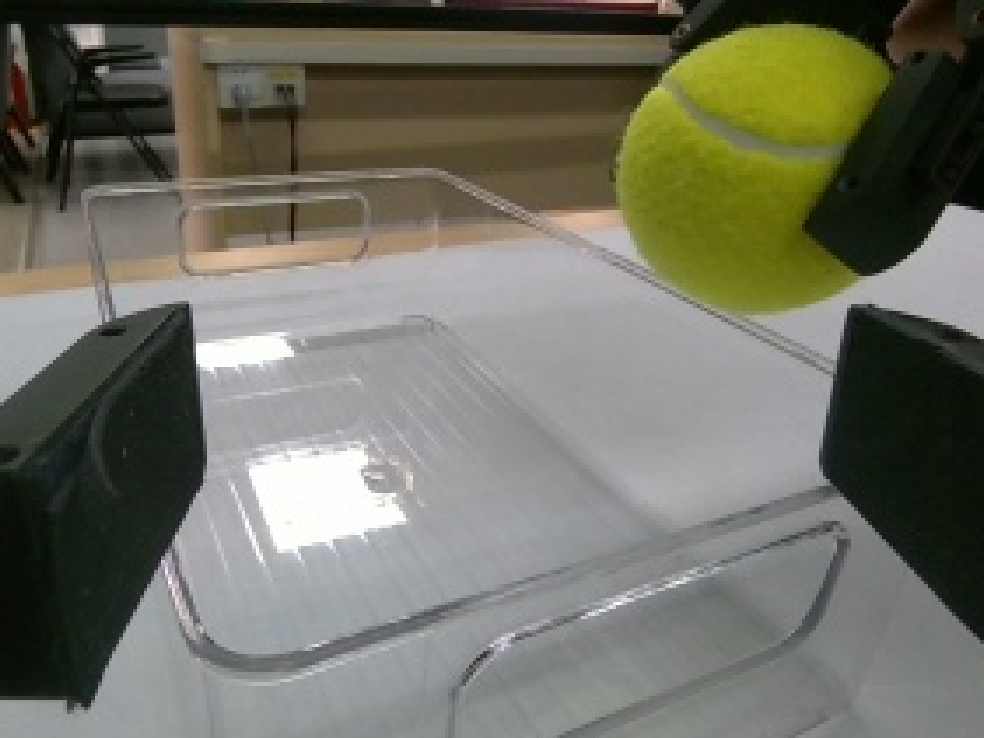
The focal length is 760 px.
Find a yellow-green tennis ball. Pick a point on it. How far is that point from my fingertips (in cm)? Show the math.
Where the fingertips would meet: pixel (503, 376), depth ≈ 11.2 cm
Yellow-green tennis ball: pixel (747, 124), depth ≈ 15.3 cm
Forward = object depth - fingertip depth = 15.3 - 11.2 = 4.1 cm
Right of the fingertips ≈ 5.4 cm
Down from the fingertips ≈ -4.9 cm
Straight-line distance = √(forward² + right² + down²) = √(4.1² + 5.4² + (-4.9)²) = 8.4 cm
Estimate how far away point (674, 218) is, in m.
0.166
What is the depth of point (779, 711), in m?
0.184
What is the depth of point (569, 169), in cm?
161.9
